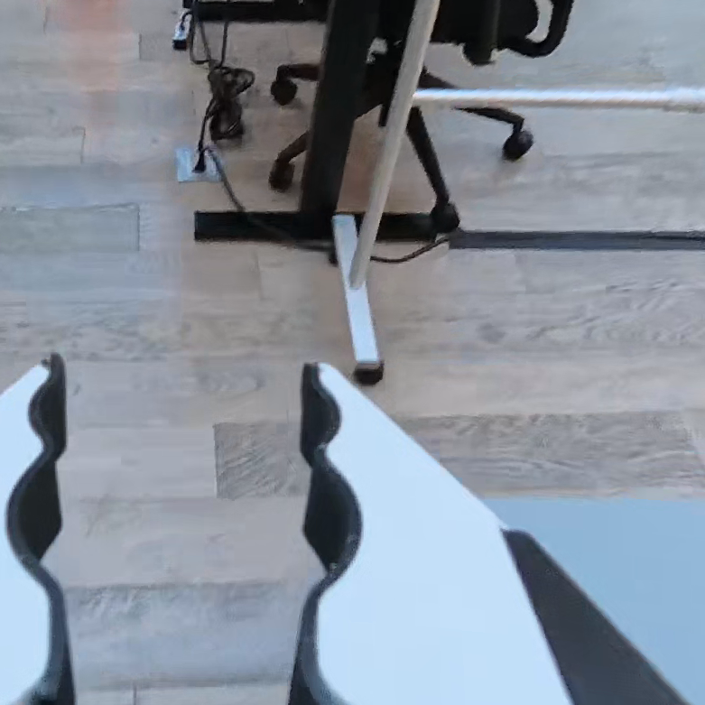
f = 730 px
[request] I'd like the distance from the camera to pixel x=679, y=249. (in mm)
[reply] I'd estimate 1964 millimetres.
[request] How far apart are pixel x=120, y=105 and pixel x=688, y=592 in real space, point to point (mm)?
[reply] Around 1970 millimetres, point to point.
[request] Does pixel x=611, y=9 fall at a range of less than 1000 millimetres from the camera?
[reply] no
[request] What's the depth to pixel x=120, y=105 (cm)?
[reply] 204.2 centimetres or so.
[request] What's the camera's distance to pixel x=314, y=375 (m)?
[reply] Approximately 0.130 metres.
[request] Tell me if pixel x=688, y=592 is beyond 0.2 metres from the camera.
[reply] yes
